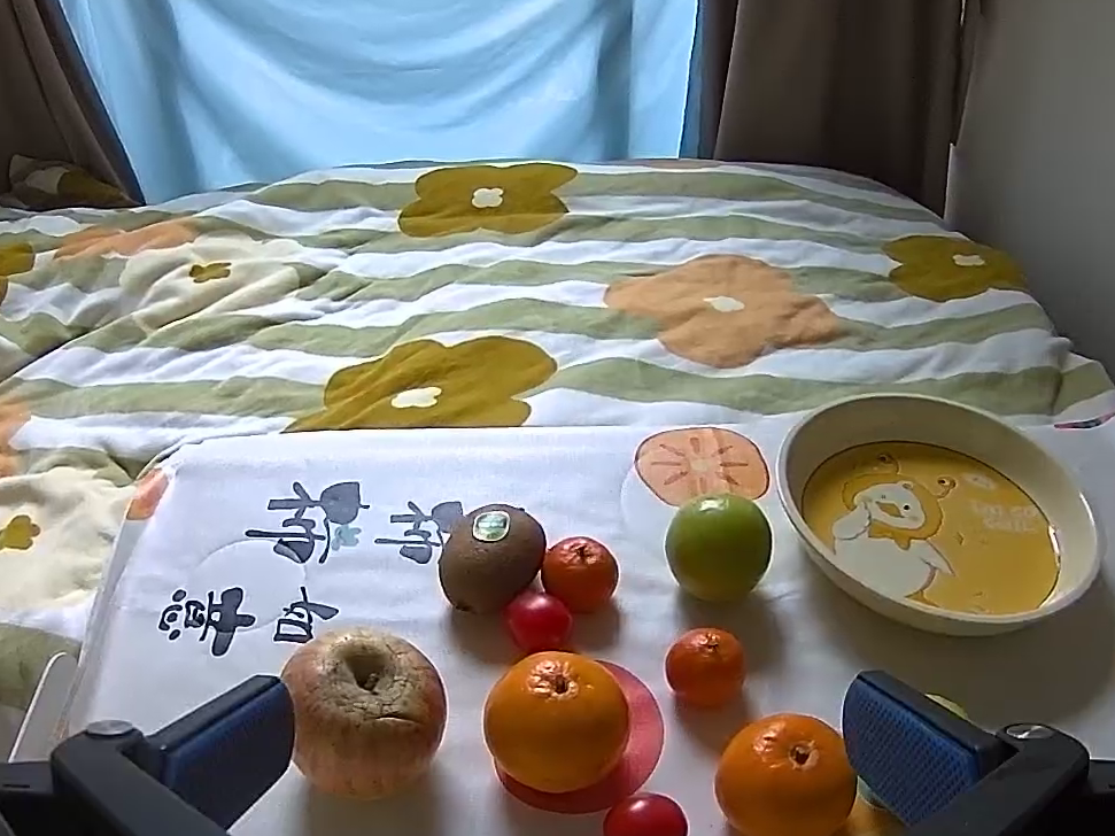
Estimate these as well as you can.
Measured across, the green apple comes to 5.2 cm.
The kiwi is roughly 4.5 cm across.
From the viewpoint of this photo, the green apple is 41.4 cm away.
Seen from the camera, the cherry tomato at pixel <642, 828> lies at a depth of 31.3 cm.
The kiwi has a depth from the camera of 41.5 cm.
